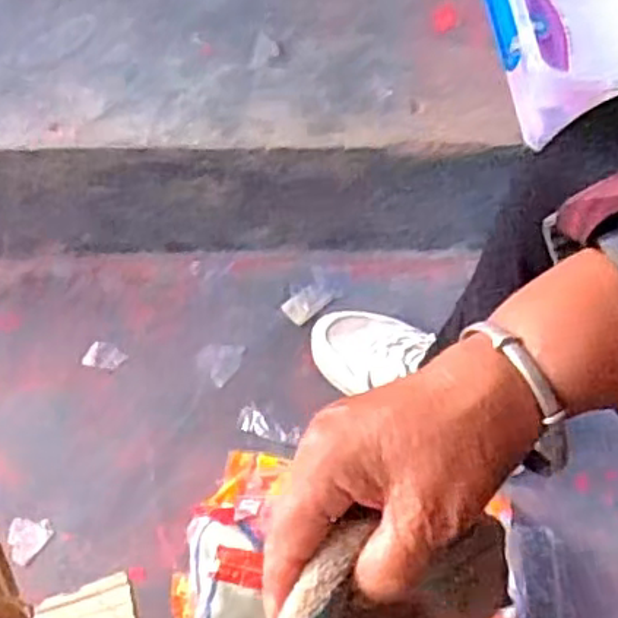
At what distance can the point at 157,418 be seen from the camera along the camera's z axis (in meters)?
0.844

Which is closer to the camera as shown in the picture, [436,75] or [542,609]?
[542,609]

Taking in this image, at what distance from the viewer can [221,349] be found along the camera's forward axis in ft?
2.895

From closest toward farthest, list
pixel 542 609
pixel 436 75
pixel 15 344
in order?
pixel 542 609, pixel 436 75, pixel 15 344

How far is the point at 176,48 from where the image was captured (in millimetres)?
857

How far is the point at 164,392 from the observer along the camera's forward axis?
86.1cm

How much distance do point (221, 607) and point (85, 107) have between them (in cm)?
50.5

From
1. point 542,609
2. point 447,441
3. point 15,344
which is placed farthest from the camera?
point 15,344

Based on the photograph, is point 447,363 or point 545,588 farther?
point 545,588

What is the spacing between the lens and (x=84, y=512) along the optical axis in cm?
79.9

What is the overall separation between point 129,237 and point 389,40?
1.142 feet

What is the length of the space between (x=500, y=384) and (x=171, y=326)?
64.7 cm

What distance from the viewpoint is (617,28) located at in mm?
771

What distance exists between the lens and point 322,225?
2.931 ft

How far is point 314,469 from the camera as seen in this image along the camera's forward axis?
296 millimetres

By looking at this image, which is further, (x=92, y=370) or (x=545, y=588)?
(x=92, y=370)

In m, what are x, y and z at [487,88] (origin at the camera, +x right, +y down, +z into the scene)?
(0.172, -0.213, 0.801)

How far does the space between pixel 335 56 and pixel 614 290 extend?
0.597 meters

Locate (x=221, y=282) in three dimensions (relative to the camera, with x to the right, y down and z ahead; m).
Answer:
(-0.099, -0.029, 0.926)

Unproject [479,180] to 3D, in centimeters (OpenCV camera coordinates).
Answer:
(16.8, -12.7, 81.5)

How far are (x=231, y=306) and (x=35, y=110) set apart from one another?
28.8 centimetres

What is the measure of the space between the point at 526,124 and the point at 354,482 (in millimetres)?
554

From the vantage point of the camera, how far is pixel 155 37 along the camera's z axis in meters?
0.857
